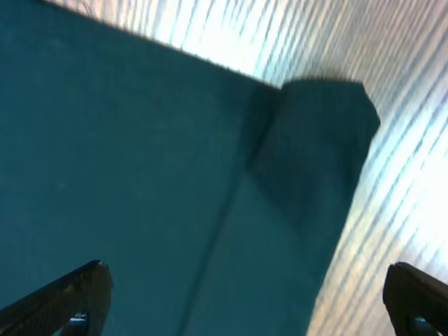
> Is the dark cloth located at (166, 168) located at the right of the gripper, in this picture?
No.
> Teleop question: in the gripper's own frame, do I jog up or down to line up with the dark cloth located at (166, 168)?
down
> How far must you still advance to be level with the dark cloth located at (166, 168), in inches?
5.7
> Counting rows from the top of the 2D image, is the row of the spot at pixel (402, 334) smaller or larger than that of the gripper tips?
Larger.
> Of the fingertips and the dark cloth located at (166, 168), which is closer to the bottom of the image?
The fingertips.
